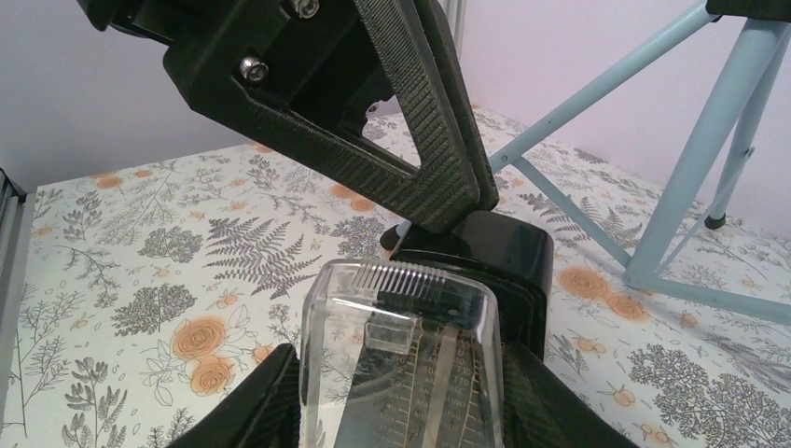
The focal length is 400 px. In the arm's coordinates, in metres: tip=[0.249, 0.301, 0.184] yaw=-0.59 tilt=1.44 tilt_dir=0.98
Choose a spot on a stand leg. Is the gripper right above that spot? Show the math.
Stand leg: at (759, 39)
Spot straight below the gripper: (405, 370)
Error right in the picture ≈ 0.186 m
Error up in the picture ≈ 0.177 m
Picture right, in the arm's axes = (cos(yaw), sin(yaw)) = (cos(-0.59), sin(-0.59)) = (0.831, -0.556)
Picture up, in the arm's axes = (-sin(yaw), cos(yaw)) = (0.556, 0.831)
Move = error right * picture right + error up * picture up = 0.186 * (0.831, -0.556) + 0.177 * (0.556, 0.831) = (0.253, 0.044) m
Target = tip + move = (0.249, 0.301) + (0.253, 0.044) = (0.502, 0.345) m
Distance to move = sqrt(0.253^2 + 0.044^2) = 0.257 m
Lined up (within 0.02 m)? 0.257 >= 0.02, so no
